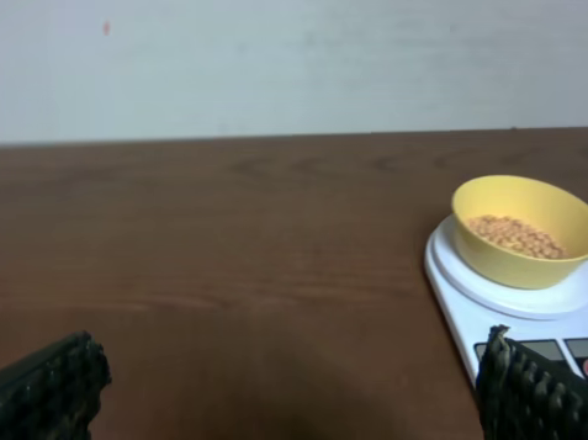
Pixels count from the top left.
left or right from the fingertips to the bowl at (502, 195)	Right.
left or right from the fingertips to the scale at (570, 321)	Right.
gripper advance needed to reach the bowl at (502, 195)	283 mm.
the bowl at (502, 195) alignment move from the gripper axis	198 mm to the right, then 76 mm down.
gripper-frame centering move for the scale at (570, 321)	223 mm to the right, then 144 mm down.
